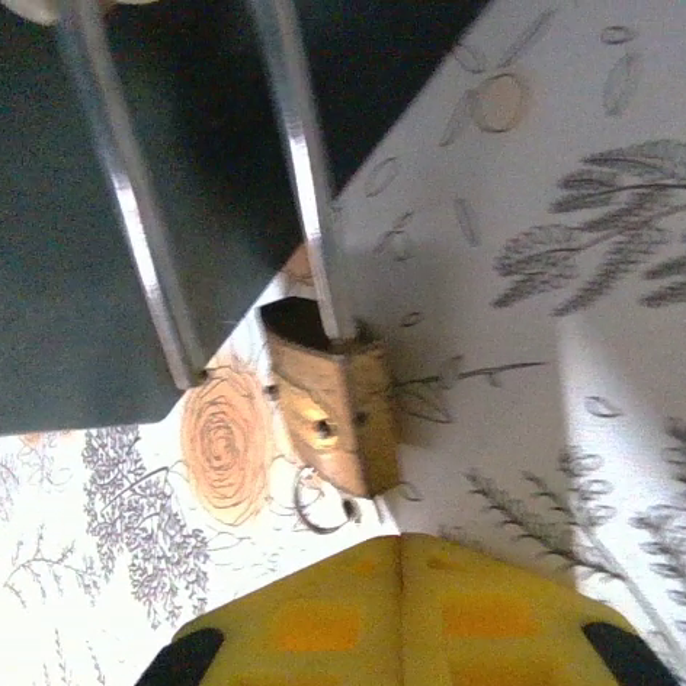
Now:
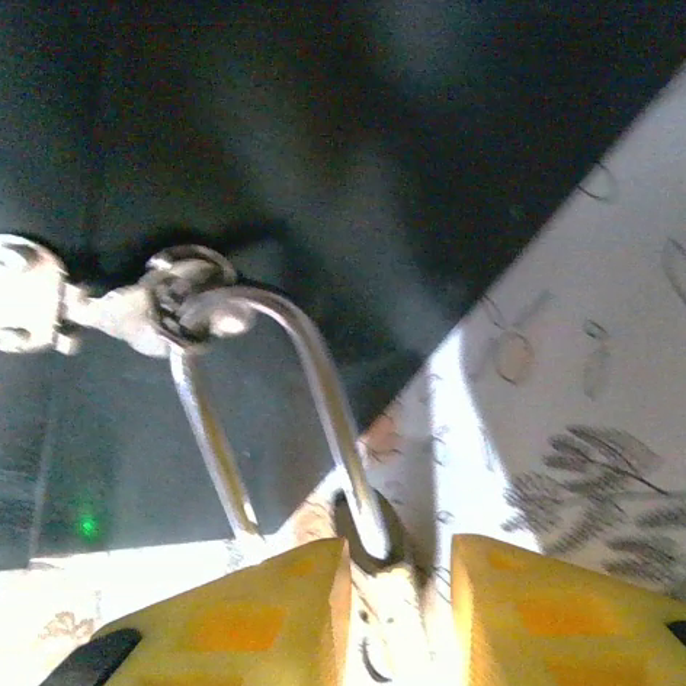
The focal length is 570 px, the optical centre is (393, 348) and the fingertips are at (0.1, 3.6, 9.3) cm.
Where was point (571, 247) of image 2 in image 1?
out of view
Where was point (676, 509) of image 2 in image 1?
out of view
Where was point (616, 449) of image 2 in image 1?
[654, 163]
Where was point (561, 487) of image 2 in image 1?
[576, 231]
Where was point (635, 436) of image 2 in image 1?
[680, 140]
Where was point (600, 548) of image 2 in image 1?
[634, 283]
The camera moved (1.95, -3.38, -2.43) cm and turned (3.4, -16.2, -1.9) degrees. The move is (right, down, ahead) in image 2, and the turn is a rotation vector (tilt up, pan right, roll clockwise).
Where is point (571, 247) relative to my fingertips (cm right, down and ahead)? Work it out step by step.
Match in image 1: out of view, so can't triangulate
Depth ≈ 9.6 cm
Right of the camera = (x − centre x) × depth ÷ focal length = (571 − 393) × 9.6 ÷ 570 = 3.0 cm
Down from the camera = (y − centre y) × depth ÷ focal length = (247 − 348) × 9.6 ÷ 570 = -1.7 cm
From the fingertips = (right, down, depth) − fingertips = (3.0, -1.7, 9.6) − (0.1, 3.6, 9.3) = (2.9, -5.3, 0.3) cm
Between the fingers? no
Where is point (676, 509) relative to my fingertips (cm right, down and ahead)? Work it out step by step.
Match in image 1: out of view, so can't triangulate
Depth ≈ 7.7 cm
Right of the camera = (x − centre x) × depth ÷ focal length = (676 − 393) × 7.7 ÷ 570 = 3.8 cm
Down from the camera = (y − centre y) × depth ÷ focal length = (509 − 348) × 7.7 ÷ 570 = 2.2 cm
From the fingertips = (right, down, depth) − fingertips = (3.8, 2.2, 7.7) − (0.1, 3.6, 9.3) = (3.7, -1.4, -1.6) cm
Between the fingers? no
